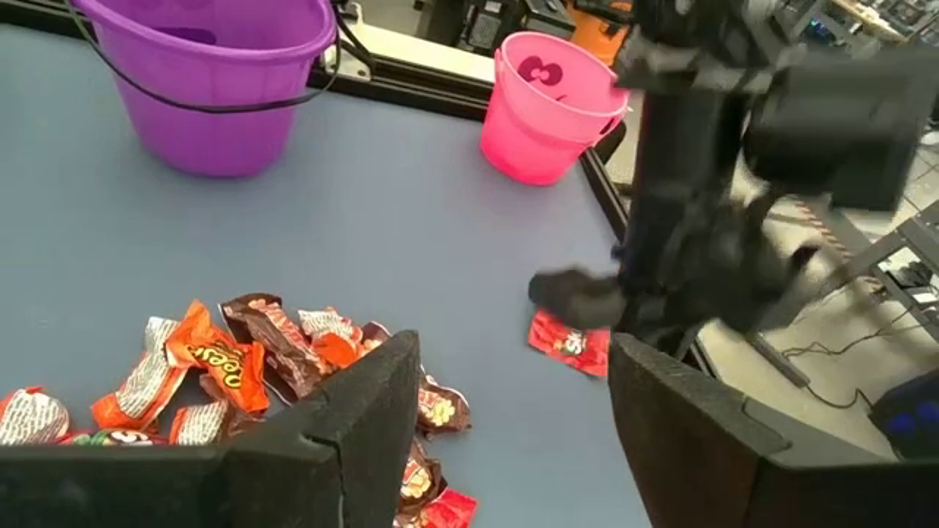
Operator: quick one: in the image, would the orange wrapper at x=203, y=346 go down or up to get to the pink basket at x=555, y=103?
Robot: up
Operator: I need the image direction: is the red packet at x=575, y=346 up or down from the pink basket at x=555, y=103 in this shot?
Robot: down
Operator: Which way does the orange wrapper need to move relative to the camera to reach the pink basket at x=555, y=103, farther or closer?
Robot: farther
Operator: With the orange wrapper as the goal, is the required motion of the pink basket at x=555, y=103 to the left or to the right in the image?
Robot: left
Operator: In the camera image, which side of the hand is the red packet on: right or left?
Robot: right
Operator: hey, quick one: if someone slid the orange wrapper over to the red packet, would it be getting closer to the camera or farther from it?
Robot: farther
